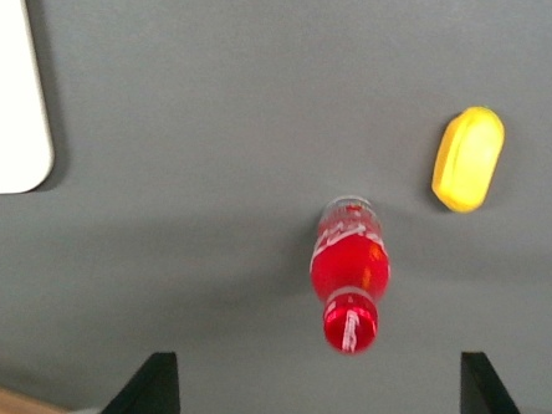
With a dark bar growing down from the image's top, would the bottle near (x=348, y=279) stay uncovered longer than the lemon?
yes

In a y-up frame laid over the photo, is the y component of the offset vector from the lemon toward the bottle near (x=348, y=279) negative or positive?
negative

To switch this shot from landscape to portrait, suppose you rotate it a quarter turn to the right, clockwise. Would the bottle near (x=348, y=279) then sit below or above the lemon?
above

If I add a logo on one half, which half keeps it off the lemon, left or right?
left

